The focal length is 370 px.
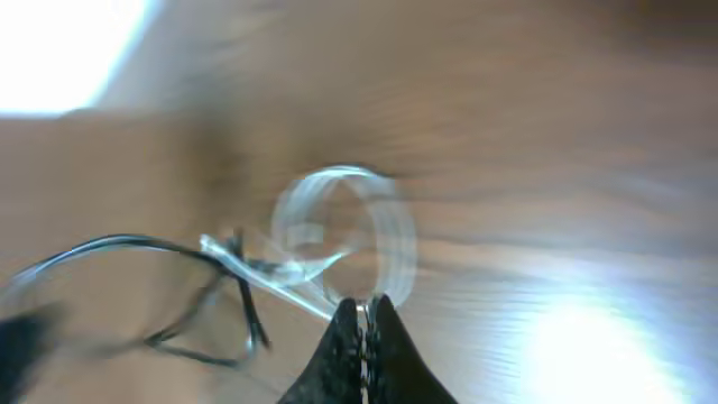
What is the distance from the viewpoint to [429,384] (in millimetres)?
63

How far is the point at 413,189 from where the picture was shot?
0.791ft

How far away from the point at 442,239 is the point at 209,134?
0.34 metres

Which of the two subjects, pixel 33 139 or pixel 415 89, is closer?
pixel 415 89

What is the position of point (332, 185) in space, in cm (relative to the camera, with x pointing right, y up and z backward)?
(-1.9, 1.2, -29.9)

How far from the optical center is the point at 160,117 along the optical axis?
1.876 feet

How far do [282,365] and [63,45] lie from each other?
0.62 meters

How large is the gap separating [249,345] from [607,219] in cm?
41.8

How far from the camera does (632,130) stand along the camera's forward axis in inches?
6.07

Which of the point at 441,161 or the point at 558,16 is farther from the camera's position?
the point at 441,161

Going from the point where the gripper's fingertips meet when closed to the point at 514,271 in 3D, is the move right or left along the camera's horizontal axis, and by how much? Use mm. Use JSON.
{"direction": "right", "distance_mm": 87}

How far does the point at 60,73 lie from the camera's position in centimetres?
69.1

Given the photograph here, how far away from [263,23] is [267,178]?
0.484ft

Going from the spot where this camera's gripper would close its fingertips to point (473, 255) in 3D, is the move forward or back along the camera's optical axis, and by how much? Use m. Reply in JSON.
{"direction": "forward", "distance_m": 0.122}

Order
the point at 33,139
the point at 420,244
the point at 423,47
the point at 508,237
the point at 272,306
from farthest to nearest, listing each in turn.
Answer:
the point at 33,139 > the point at 272,306 > the point at 420,244 > the point at 423,47 > the point at 508,237

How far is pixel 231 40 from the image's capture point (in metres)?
0.38

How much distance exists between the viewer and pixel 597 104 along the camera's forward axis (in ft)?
0.53

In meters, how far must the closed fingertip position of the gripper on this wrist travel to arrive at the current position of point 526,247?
0.14

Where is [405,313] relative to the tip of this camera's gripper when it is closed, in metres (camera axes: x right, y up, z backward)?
(0.036, -0.046, -0.167)

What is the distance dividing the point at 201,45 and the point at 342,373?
1.548 feet

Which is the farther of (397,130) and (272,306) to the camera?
(272,306)

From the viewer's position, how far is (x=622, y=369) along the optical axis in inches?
6.66

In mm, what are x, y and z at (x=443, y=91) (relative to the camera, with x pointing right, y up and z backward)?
(52, 65, -216)

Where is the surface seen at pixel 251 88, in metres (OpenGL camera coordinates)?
(-0.105, 0.114, -0.368)

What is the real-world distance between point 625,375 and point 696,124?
115mm

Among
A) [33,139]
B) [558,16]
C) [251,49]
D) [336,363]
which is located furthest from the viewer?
[33,139]

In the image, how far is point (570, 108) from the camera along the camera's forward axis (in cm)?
16.9
